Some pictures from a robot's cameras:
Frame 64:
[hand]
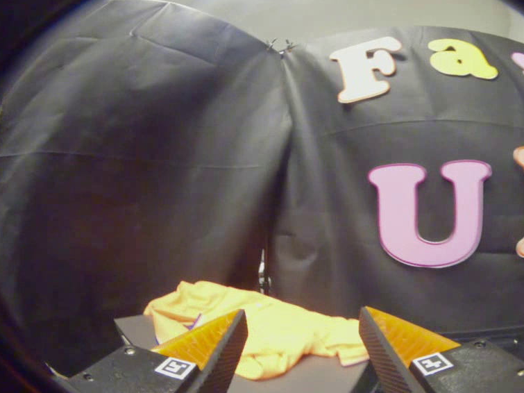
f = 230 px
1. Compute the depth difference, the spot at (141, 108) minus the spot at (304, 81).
approximately -258 mm
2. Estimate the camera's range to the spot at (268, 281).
approximately 721 mm
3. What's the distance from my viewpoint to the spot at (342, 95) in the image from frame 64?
approximately 620 mm
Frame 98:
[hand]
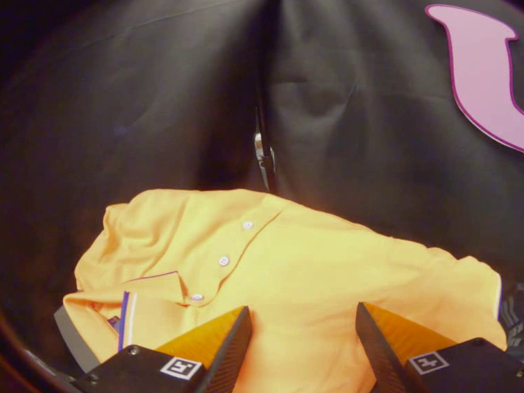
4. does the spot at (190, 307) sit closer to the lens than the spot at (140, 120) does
yes
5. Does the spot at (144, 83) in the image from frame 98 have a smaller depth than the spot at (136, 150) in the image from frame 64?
yes
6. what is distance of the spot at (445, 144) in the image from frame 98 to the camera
approximately 263 mm
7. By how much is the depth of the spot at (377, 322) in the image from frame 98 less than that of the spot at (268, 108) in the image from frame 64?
654 mm
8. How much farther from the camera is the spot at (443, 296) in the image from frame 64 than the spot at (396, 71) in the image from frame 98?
106 mm
